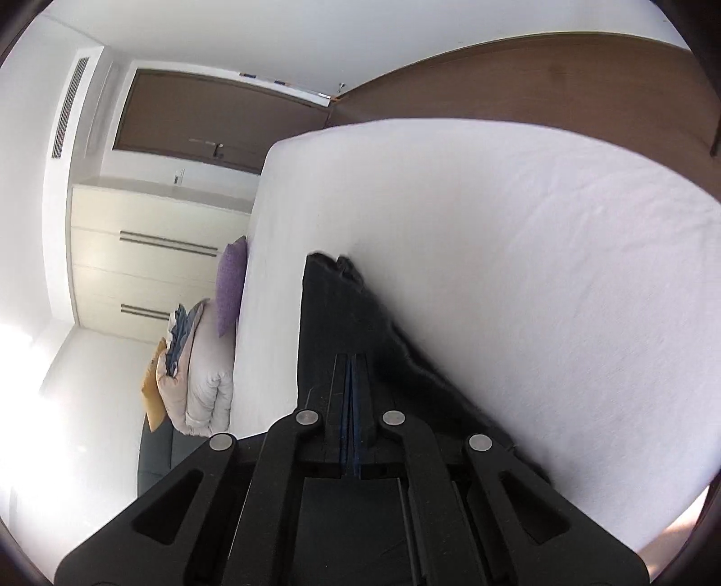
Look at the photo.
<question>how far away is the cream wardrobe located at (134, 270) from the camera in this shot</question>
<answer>Approximately 222.4 cm.</answer>
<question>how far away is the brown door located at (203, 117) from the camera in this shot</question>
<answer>Approximately 234.4 cm.</answer>
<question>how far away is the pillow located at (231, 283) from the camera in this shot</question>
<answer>Approximately 109.4 cm.</answer>
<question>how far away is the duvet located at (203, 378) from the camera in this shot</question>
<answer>Approximately 103.2 cm.</answer>
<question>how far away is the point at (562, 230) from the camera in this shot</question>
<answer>Approximately 9.5 cm.</answer>
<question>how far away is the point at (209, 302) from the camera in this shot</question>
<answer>Approximately 144.9 cm.</answer>
